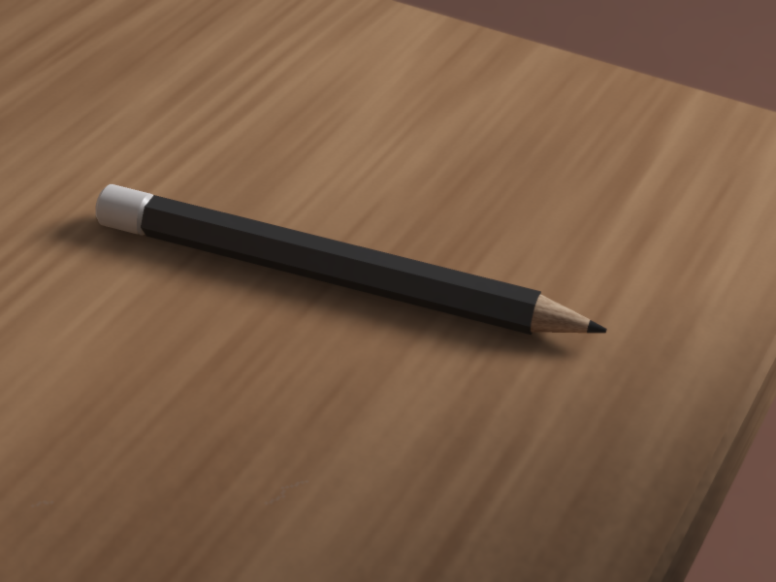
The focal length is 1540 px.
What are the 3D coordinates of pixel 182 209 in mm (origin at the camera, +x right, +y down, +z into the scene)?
(-48, -19, 359)

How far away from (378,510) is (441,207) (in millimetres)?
103

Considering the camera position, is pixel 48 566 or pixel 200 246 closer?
pixel 48 566

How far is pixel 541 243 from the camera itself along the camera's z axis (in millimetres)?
370

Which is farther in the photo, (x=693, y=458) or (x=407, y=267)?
(x=407, y=267)

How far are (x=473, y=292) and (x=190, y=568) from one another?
9.3 centimetres

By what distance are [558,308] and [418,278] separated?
3.2cm

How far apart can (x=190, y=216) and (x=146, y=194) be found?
1.3 cm

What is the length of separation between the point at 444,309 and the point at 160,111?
11.0 cm

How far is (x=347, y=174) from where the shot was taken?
1.276 feet

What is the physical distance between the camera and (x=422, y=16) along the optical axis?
45.4cm

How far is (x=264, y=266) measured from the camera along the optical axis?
357mm

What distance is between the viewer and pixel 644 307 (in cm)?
35.2

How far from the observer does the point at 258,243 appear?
352 mm

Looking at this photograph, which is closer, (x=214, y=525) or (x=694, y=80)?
(x=214, y=525)

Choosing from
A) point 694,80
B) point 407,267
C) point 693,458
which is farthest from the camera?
point 694,80

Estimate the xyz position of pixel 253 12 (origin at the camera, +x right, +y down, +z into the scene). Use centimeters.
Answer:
(-3.9, -8.2, 45.2)

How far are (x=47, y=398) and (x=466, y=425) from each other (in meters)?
0.088

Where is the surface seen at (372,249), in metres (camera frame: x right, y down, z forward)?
(-0.003, -0.009, 0.349)

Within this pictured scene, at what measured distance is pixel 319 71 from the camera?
1.402 feet

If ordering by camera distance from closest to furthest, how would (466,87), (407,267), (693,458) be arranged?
1. (693,458)
2. (407,267)
3. (466,87)

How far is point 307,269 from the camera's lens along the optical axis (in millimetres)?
350

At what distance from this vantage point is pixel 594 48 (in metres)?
1.764
